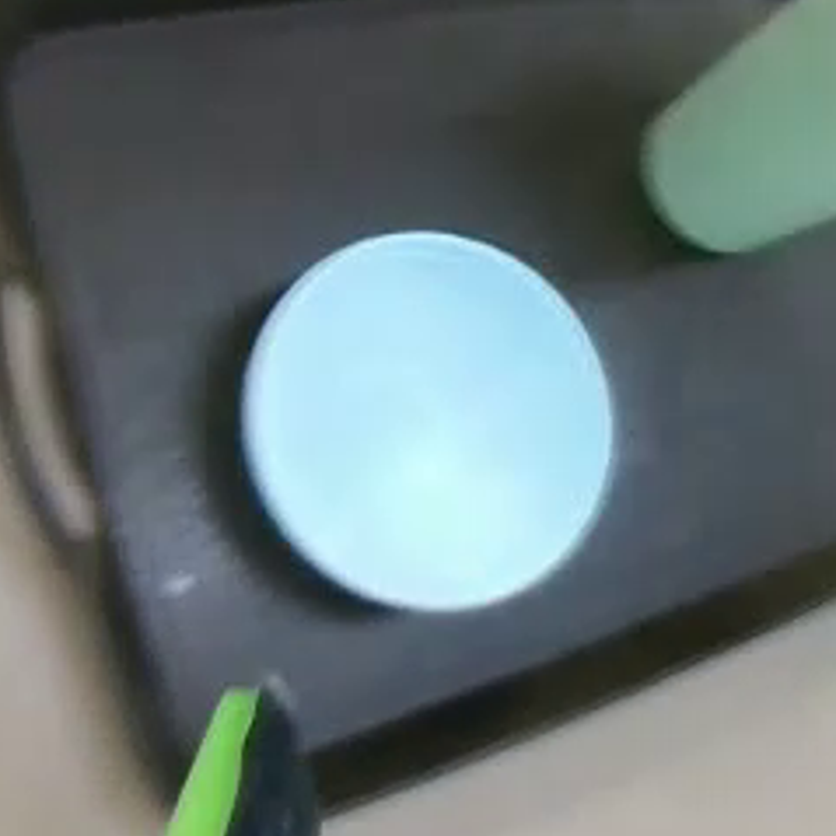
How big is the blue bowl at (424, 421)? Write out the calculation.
Actual size ~ 12.3 cm
Edges: (426, 232), (426, 613)
Size in pixels = 613 - 232 = 381 px
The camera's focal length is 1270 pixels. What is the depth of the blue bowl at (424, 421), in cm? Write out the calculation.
Depth = focal length * actual size / size in pixels = 1270 * 12.3 / 381 = 41.0 cm
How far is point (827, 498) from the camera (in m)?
0.54
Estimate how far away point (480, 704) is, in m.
0.42
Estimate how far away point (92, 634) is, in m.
0.37
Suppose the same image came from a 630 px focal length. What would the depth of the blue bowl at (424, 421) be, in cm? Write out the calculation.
Depth = focal length * actual size / size in pixels = 630 * 12.3 / 381 = 20.3 cm
